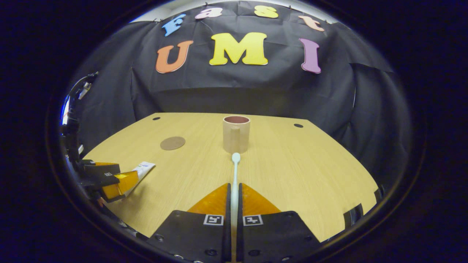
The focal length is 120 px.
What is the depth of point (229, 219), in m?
0.062
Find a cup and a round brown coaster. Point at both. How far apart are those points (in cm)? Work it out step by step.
Cup: at (231, 144), depth ≈ 30.7 cm
Round brown coaster: at (173, 143), depth ≈ 36.1 cm
Offset across the image ≈ 20.3 cm
Depth offset = 36.1 - 30.7 = 5.4 cm
Total distance = √(offset across the image² + depth offset²) = √(20.3² + 5.4²) = 21.0 cm
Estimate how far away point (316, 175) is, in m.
0.230
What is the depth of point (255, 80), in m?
0.590
